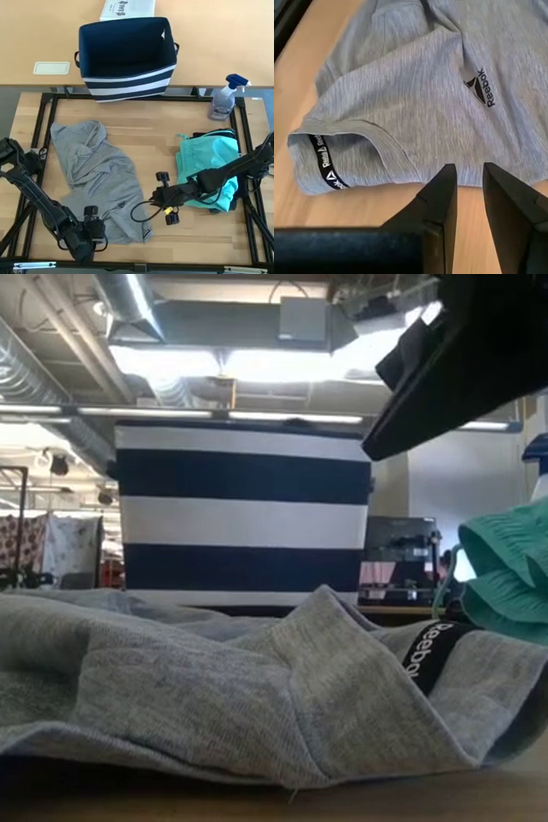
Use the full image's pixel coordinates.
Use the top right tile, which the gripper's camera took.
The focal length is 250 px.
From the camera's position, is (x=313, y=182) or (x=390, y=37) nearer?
(x=313, y=182)

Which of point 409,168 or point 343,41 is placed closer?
point 409,168

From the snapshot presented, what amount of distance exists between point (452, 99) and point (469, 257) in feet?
0.432

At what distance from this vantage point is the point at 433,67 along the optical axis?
23.3 cm

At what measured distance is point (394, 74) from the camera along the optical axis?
21.9cm

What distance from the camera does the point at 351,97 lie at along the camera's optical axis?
0.215 metres

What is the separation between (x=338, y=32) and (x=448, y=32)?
122mm

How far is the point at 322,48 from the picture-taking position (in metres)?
0.270

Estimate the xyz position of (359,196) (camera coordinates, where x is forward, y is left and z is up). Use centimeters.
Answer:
(20.5, 4.0, -4.8)

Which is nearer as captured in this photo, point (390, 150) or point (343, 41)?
point (390, 150)

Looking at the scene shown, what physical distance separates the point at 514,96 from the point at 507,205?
0.565 feet

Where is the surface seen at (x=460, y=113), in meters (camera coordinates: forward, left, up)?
(0.220, -0.045, 0.021)

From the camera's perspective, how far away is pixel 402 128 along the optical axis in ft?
0.687

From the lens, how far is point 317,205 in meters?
0.205

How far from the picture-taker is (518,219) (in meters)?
0.066

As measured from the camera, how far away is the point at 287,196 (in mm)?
210

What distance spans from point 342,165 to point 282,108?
0.324ft

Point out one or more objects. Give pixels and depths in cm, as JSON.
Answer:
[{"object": "small Reebok logo", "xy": [479, 88], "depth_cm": 23.3}]
